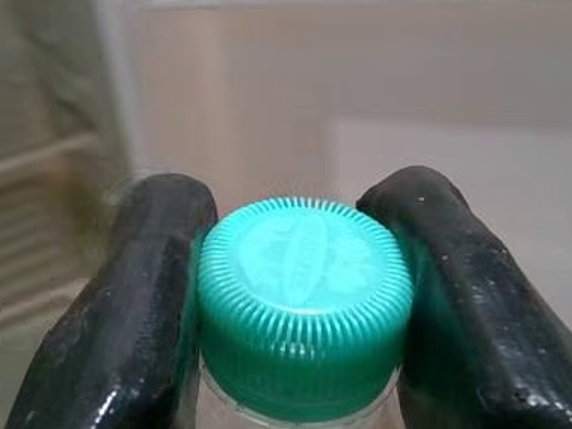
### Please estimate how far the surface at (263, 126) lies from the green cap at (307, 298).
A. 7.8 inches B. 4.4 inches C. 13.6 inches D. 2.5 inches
C. 13.6 inches

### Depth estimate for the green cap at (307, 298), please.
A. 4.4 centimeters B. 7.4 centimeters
B. 7.4 centimeters

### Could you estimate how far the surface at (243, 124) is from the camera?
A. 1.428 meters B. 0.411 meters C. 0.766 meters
B. 0.411 meters

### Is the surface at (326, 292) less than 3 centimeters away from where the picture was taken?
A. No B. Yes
A. No

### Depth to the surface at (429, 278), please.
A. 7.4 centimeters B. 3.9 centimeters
A. 7.4 centimeters

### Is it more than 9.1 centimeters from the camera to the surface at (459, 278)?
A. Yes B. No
B. No

